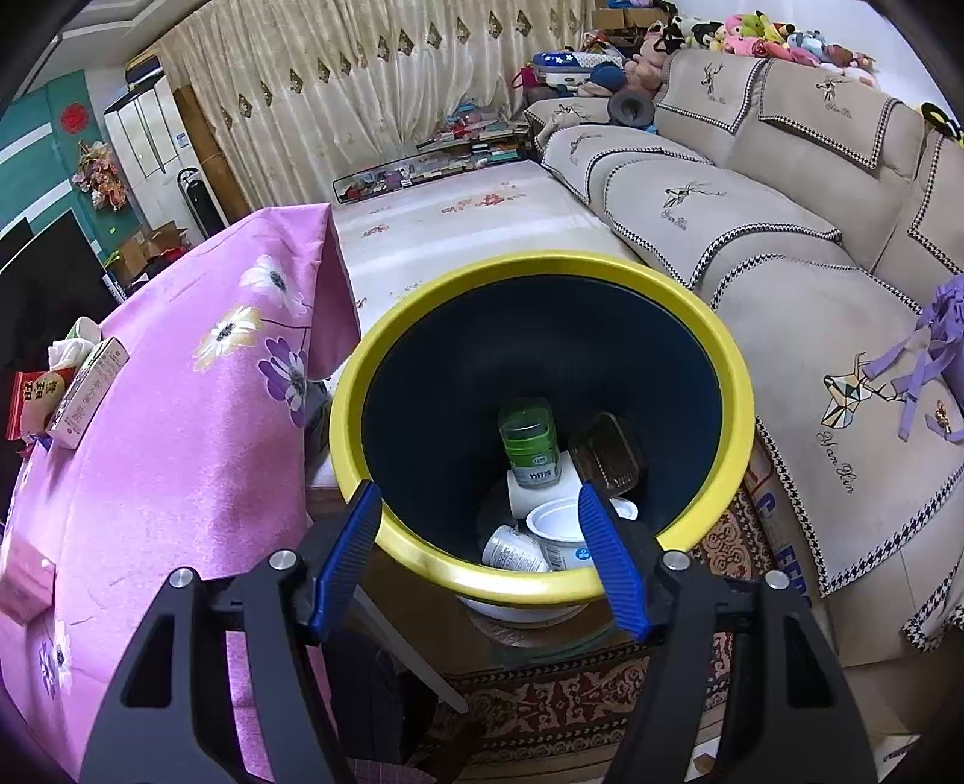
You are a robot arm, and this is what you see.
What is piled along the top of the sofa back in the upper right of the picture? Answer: Stuffed toys
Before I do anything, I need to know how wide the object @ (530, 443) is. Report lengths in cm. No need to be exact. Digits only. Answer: 5
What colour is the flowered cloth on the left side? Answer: The flowered cloth is pinkish purple.
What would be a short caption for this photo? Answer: Gripper over a bin in a cluttered living room
